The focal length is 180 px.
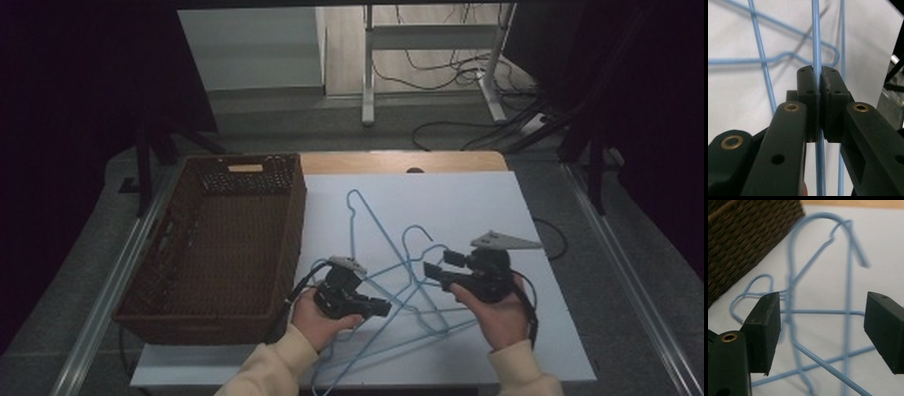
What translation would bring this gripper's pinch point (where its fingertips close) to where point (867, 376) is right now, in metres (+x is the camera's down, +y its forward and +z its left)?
(0.078, 0.077, -0.057)

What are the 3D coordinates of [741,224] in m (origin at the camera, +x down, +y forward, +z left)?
(-0.134, 0.320, 0.116)

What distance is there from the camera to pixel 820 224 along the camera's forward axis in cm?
40.1

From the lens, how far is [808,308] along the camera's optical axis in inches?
10.50

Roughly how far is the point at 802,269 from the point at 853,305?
12.1cm

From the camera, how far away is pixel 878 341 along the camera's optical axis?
0.287 feet

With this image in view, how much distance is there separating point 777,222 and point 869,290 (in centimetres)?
24.4

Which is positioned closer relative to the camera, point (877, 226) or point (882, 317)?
point (882, 317)

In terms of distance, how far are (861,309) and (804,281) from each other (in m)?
0.11

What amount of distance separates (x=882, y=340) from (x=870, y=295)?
2.4cm

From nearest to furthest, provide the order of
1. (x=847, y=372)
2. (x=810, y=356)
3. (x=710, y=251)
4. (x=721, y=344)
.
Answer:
(x=721, y=344) < (x=847, y=372) < (x=810, y=356) < (x=710, y=251)

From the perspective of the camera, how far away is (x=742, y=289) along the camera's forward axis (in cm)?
33.6

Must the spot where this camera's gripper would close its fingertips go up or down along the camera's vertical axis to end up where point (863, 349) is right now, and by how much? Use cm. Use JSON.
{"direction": "down", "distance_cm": 5.4}

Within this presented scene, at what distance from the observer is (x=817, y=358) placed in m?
0.22

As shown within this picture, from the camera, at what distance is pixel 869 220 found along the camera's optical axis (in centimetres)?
36.0

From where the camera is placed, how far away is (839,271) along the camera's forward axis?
296 millimetres

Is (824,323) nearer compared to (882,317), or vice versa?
(882,317)

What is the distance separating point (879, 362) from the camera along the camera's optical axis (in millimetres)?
194

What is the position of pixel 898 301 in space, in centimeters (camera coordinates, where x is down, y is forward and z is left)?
(0.5, 23.2, -12.2)

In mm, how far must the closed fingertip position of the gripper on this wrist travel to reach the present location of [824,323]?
135

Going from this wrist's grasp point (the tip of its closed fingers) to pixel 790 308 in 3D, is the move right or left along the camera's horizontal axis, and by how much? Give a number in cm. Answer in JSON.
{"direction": "left", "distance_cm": 3.2}

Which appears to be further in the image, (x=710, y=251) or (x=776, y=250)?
(x=776, y=250)

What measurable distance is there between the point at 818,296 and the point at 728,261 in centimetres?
18.1

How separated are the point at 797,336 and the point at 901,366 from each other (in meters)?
0.18

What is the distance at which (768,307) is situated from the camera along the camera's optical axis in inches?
3.33

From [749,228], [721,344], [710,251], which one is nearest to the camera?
[721,344]

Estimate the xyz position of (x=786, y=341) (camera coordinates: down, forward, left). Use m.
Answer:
(0.060, 0.242, 0.026)
